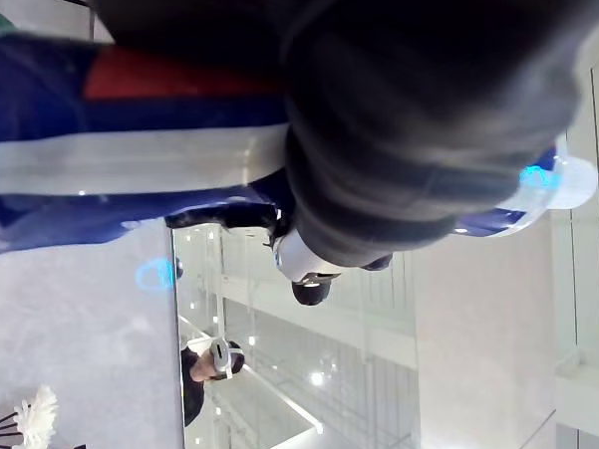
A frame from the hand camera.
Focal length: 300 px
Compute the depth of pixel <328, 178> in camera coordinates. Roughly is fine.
Around 8 cm.
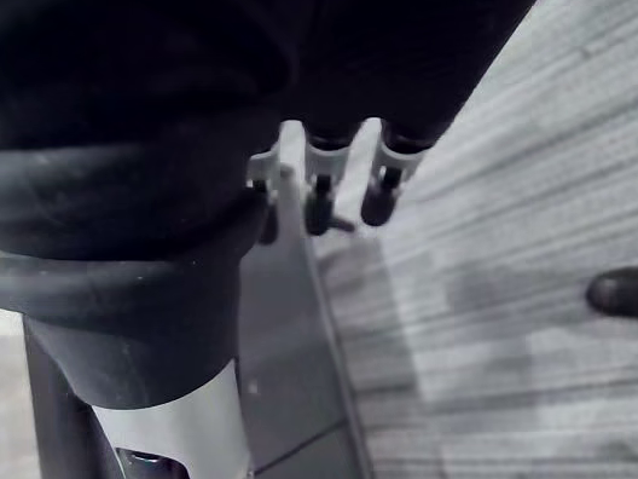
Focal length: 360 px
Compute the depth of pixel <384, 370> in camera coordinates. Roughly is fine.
Around 72 cm.
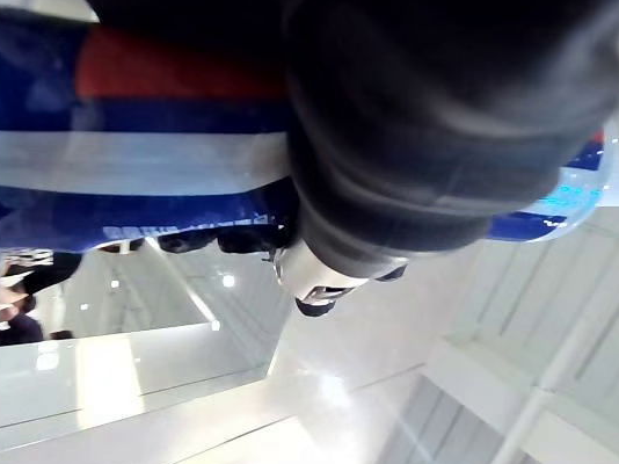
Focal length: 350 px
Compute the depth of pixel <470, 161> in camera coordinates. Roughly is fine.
Around 7 cm.
